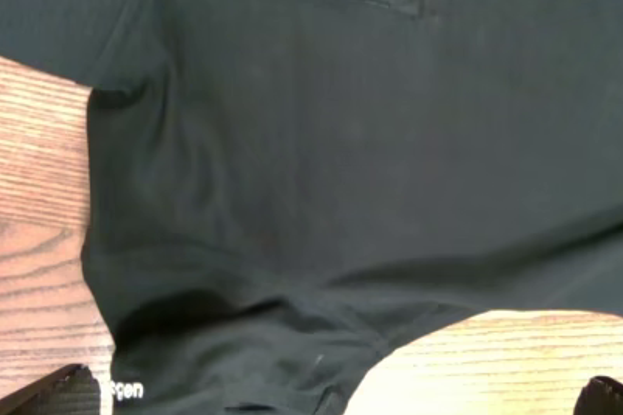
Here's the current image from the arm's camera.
- Which direction of camera yaw, right or left, would take the grey garment at [451, 129] farther from the middle of the image?
(a) right (b) left
- (b)
- In the camera image, does the small white logo at [123, 390] fail to be on the gripper's right?
(a) yes (b) no
- (a)
- Say someone nudges the small white logo at [123, 390] straight toward the middle of the picture. Would it slide right or left?
(a) right (b) left
- (a)
